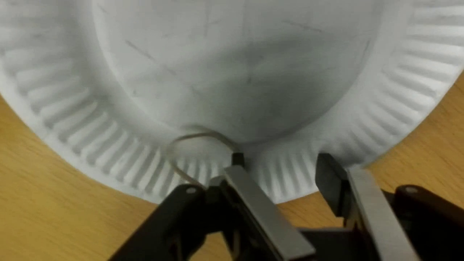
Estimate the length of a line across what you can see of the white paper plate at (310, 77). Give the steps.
True size ≈ 21.8 cm
Edge pixels: (7, 101), (438, 101)
Size in the image = 438 - 7 = 431 px
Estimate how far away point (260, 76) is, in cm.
15.6
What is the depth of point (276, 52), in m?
0.152
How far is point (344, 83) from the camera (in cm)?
15.8
